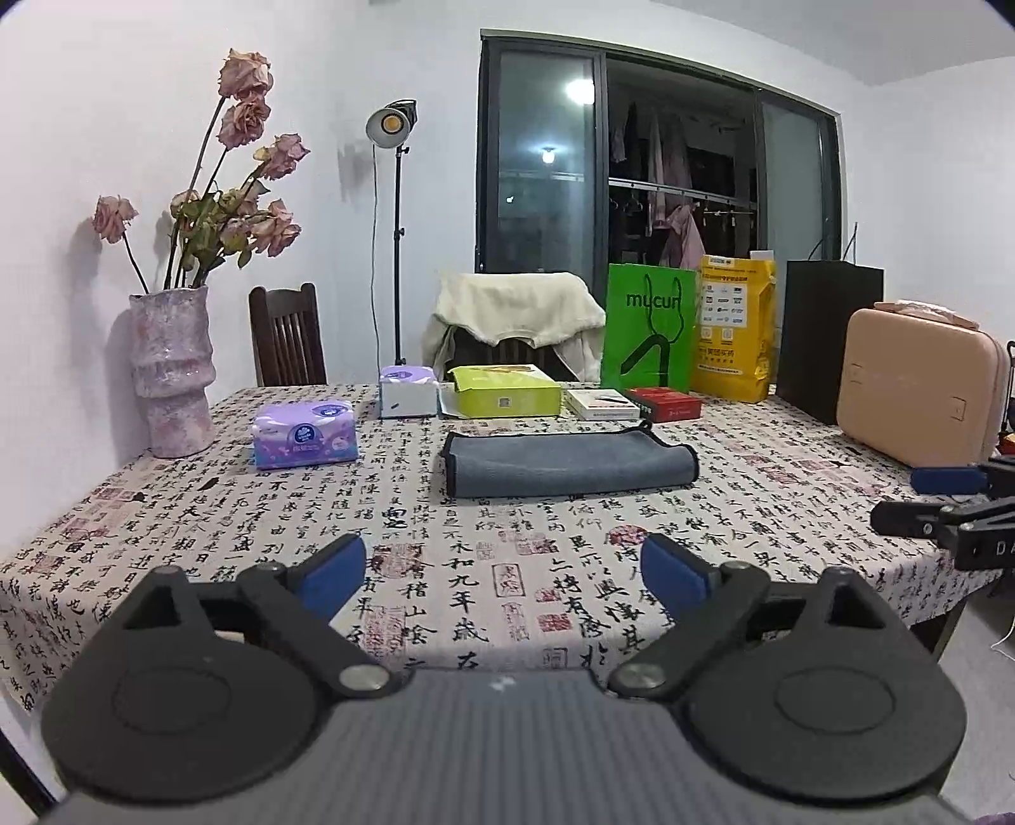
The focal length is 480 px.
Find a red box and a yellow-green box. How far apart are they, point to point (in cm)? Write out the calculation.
Red box: pixel (664, 405), depth ~ 76.5 cm
Yellow-green box: pixel (502, 391), depth ~ 76.8 cm
Gap across the image ~ 27.3 cm
Depth gap = 76.8 - 76.5 = 0.3 cm
Distance = sqrt(gap across the image**2 + depth gap**2) = sqrt(27.3**2 + 0.3**2) = 27.3 cm
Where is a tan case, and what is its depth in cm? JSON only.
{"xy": [900, 368], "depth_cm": 54.1}
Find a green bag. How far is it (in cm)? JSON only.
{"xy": [650, 344], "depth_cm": 90.4}
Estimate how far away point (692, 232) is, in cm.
274.7
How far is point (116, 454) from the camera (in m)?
0.512
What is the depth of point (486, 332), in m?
1.670
